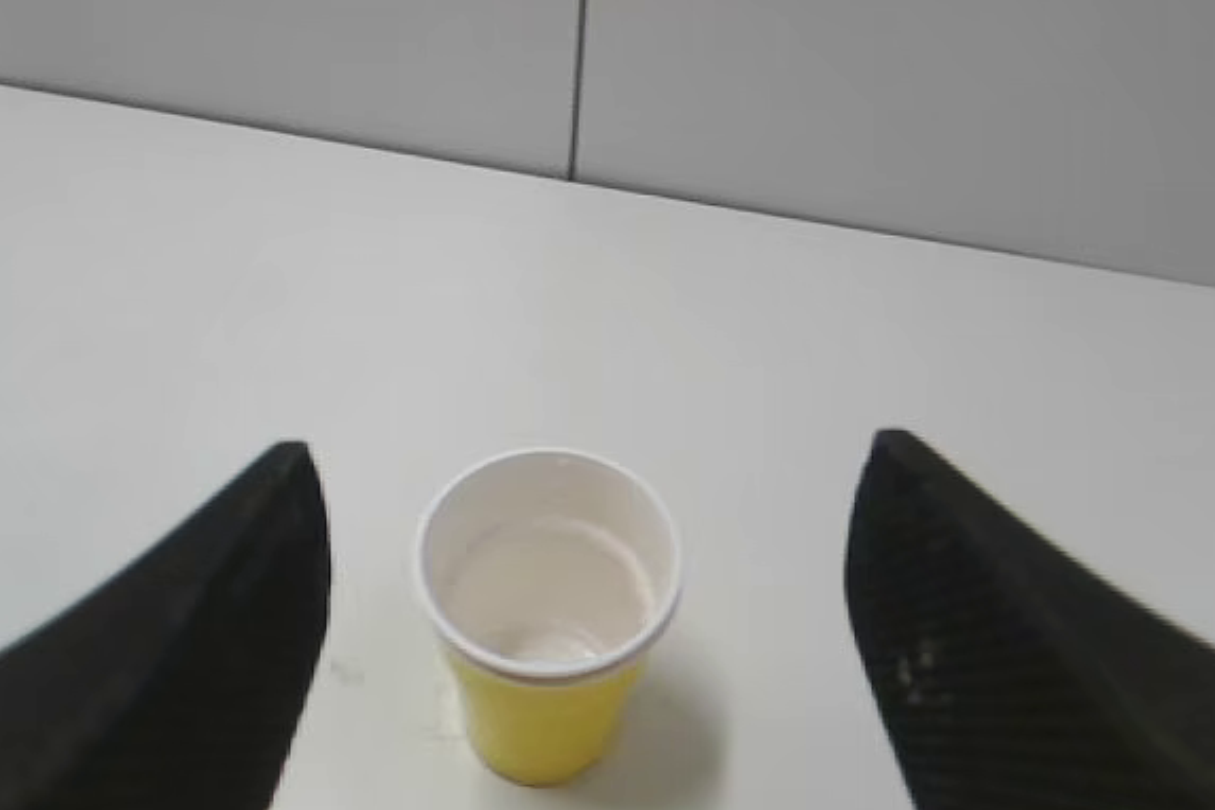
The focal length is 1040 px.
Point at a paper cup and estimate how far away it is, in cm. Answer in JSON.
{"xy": [548, 554], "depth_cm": 32.0}
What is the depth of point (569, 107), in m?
0.528
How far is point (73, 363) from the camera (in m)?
0.420
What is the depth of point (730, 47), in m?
0.490
